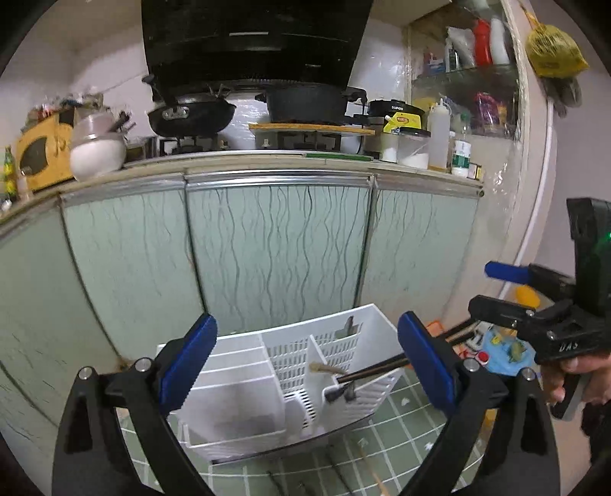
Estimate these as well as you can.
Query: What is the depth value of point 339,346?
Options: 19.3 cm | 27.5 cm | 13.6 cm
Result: 27.5 cm
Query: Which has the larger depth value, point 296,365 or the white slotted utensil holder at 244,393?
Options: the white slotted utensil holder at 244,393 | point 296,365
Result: point 296,365
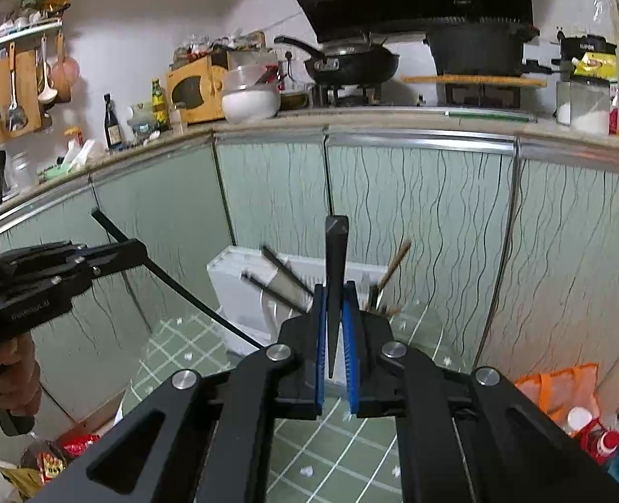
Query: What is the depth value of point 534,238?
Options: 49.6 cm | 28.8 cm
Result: 49.6 cm
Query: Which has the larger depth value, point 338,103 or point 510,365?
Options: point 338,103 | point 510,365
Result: point 338,103
